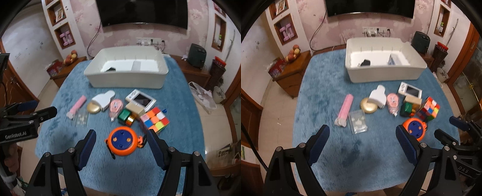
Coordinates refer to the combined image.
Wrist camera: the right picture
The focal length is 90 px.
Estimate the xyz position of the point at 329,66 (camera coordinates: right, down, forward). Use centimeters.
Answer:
(-15.8, -16.7, 40.5)

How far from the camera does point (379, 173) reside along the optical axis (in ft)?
0.628

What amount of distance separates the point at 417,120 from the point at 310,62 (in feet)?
1.875

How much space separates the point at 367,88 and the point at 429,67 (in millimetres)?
1398

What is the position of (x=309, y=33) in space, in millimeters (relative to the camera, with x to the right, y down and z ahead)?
(-663, -869, 808)

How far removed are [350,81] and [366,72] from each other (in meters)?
0.083

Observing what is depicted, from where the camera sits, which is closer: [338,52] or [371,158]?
[371,158]

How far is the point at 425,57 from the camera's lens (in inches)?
37.69

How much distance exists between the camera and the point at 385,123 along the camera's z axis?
0.265 m

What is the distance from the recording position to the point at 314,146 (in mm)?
69

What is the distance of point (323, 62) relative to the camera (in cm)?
42.7

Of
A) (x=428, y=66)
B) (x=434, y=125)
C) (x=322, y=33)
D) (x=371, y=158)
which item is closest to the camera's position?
(x=371, y=158)

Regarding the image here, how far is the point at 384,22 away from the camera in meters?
0.851

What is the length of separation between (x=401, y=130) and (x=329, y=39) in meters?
1.312

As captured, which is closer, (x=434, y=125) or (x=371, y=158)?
(x=371, y=158)

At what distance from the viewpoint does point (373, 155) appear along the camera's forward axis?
0.724 feet

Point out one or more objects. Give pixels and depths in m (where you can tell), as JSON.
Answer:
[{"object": "blue plush cloth", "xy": [325, 84], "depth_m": 0.349}, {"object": "dark screen", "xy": [369, 6]}, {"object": "clear plastic case", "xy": [358, 121]}]

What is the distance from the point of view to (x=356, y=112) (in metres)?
0.269
